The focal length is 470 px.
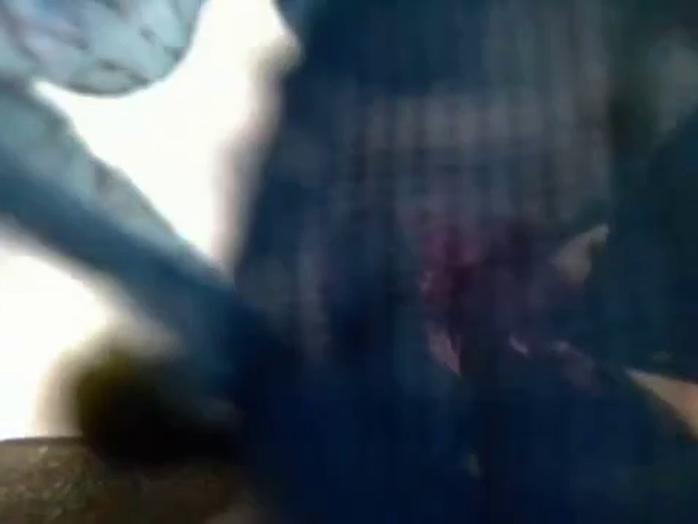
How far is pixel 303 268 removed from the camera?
0.222 meters

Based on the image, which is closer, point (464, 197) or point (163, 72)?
point (163, 72)

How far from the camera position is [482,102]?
21.4 centimetres

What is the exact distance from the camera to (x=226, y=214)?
21.5cm

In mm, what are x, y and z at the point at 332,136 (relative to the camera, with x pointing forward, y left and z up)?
(211, 7, 56)

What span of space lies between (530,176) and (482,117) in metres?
0.037

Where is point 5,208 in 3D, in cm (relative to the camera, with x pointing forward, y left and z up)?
(20.0, 14.0, 2.2)

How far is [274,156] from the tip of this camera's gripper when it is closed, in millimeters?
132

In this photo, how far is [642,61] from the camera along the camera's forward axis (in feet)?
0.706

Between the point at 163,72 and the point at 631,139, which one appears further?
the point at 631,139

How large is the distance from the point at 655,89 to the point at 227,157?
20.4cm

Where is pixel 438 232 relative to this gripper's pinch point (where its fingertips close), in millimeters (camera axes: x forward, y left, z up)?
(113, -25, 34)

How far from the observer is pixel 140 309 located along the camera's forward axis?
22.2 centimetres

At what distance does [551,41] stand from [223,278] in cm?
18.6

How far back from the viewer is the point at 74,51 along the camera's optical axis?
18.8 cm

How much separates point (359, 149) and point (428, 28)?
0.060 m

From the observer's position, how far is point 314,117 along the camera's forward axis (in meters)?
0.209

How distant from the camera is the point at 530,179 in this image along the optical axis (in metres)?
0.222

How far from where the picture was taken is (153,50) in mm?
191

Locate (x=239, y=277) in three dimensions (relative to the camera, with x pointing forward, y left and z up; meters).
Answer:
(0.222, 0.050, -0.007)

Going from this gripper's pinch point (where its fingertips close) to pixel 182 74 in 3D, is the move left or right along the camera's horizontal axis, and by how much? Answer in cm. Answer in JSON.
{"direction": "left", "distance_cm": 8.5}

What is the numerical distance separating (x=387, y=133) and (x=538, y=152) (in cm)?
7.4

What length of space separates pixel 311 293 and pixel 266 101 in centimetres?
8.7
